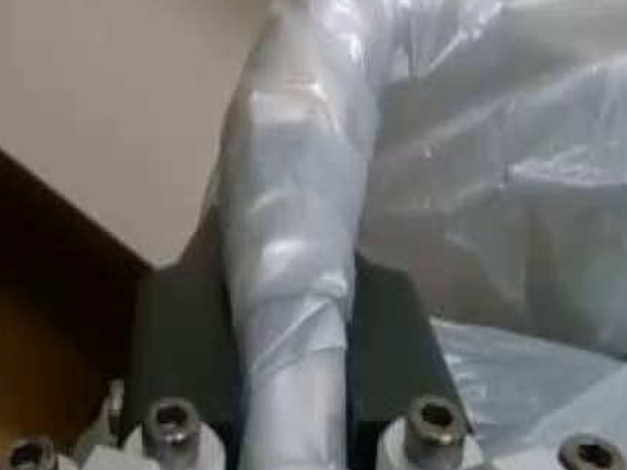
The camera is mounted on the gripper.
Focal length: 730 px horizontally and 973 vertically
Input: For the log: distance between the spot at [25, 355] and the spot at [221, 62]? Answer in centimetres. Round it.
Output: Approximately 34 cm.
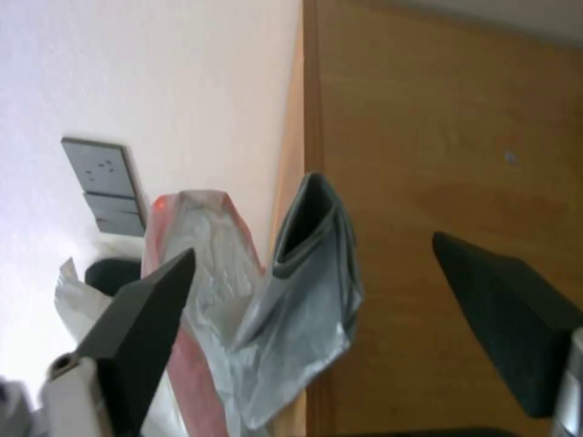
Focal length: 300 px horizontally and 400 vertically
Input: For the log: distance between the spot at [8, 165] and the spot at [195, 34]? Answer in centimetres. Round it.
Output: Approximately 39 cm.
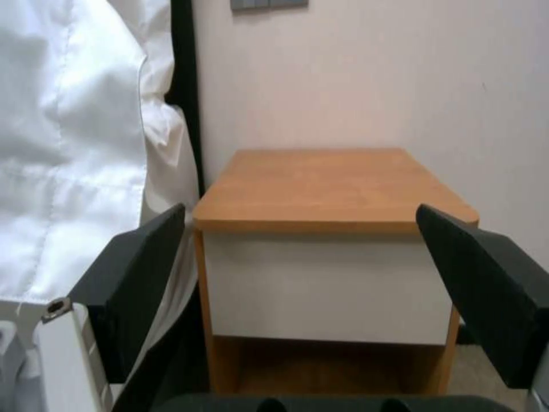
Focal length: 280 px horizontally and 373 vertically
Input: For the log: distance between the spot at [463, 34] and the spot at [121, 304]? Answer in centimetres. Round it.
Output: Approximately 74 cm.
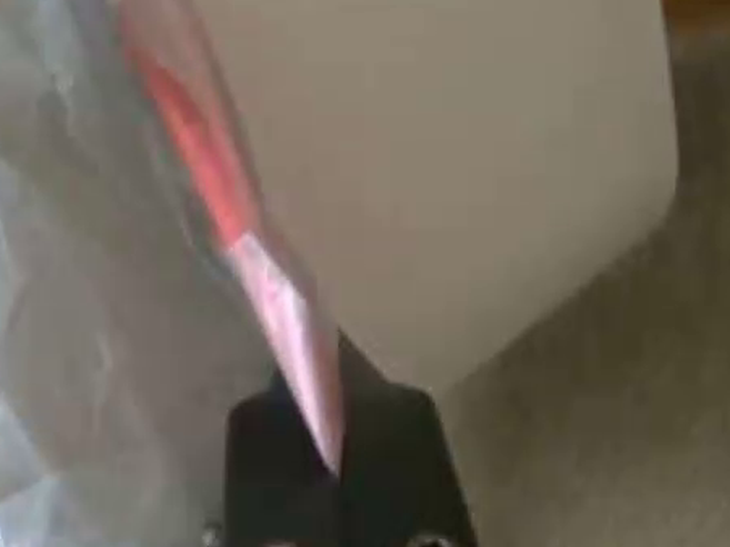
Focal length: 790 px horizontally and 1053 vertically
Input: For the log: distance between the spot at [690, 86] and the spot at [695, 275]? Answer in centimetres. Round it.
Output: Approximately 9 cm.
